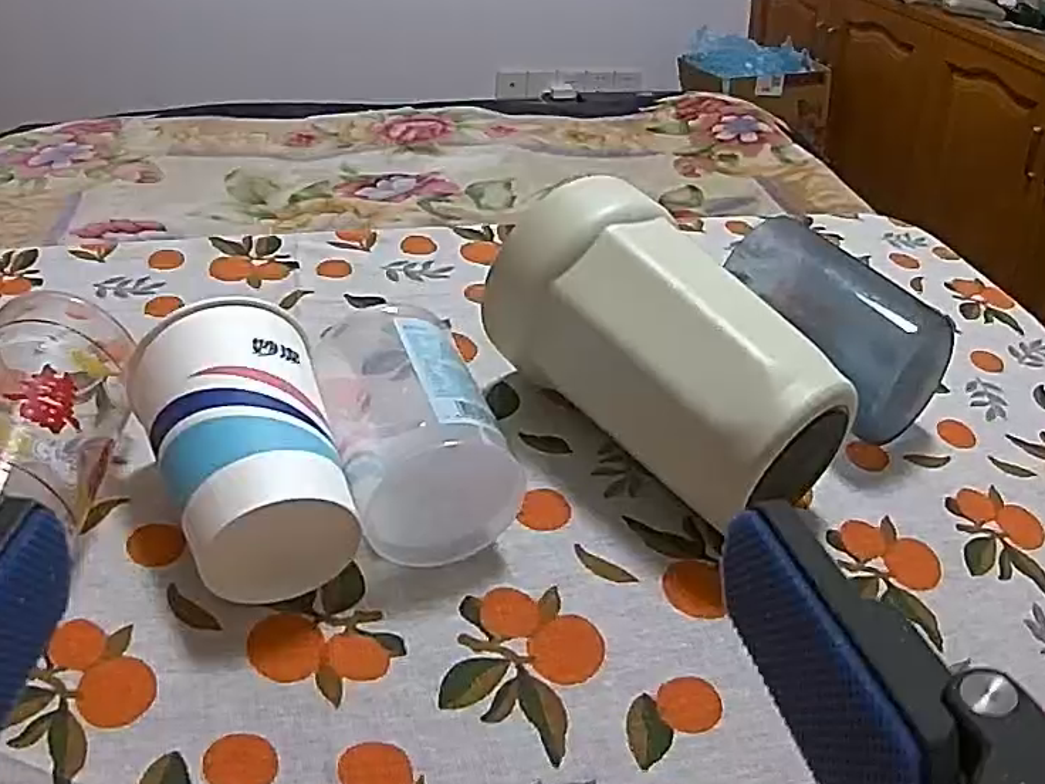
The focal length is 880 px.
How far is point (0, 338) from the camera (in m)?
0.282
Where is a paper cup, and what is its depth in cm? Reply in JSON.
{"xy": [244, 449], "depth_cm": 24.7}
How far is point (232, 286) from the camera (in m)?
0.439
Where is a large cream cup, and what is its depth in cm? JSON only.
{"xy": [670, 357], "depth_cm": 27.9}
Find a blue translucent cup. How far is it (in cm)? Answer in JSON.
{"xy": [848, 328], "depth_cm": 31.9}
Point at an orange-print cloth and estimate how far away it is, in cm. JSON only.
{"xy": [379, 761], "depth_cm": 21.0}
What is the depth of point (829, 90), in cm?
192.2
